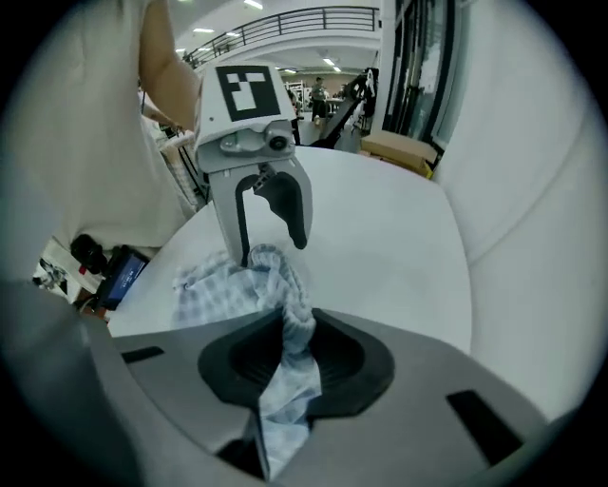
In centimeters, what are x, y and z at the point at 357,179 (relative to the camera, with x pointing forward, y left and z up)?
(36.2, -15.6, 16.6)

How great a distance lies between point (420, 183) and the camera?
0.366 metres

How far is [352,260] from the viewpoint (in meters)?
0.223

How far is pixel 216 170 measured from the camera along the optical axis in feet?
0.366

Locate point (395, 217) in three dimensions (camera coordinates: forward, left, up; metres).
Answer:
(0.278, -0.207, 0.049)

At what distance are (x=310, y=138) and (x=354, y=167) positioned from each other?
2876mm

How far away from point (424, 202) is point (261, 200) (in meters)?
0.424

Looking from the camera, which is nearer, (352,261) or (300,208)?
(300,208)

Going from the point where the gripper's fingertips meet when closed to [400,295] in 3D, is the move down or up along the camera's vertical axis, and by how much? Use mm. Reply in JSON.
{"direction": "down", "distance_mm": 32}

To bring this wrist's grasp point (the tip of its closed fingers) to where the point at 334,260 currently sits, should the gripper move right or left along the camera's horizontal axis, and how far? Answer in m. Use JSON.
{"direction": "right", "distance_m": 0.061}

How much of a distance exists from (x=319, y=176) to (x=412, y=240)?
0.907ft

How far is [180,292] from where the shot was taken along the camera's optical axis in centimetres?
18.3

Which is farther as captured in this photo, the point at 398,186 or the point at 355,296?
the point at 398,186

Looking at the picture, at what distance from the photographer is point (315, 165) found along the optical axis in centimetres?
41.2

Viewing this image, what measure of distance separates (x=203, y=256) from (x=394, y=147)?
674mm

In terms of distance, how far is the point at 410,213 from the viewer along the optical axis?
0.285 m

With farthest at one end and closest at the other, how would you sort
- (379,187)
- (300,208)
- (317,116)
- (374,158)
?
(317,116), (374,158), (379,187), (300,208)

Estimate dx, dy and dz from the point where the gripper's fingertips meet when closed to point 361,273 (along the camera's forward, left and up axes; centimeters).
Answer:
(10.3, -10.1, 0.1)

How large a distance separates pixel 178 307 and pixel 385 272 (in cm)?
32.7

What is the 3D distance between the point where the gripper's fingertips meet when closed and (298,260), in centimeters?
12.1

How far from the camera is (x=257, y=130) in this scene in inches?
4.39

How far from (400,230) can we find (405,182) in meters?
0.222

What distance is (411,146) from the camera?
0.422 meters

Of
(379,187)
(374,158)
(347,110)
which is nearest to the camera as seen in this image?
(379,187)

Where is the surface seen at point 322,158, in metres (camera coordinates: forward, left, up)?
(0.447, -0.074, 0.277)

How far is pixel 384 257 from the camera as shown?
0.224 meters

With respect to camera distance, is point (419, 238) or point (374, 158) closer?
point (419, 238)
